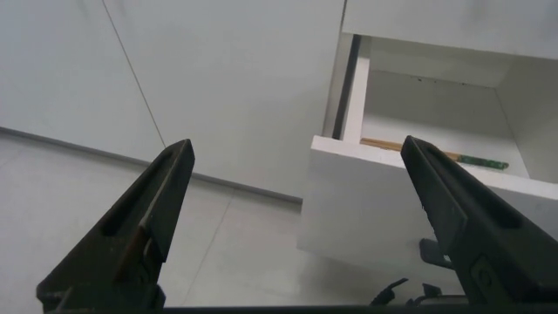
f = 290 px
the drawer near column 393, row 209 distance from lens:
29.9 cm.
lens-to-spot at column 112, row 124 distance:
73.4 cm.
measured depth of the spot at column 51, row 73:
64.9 cm.
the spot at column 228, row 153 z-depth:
70.5 cm.
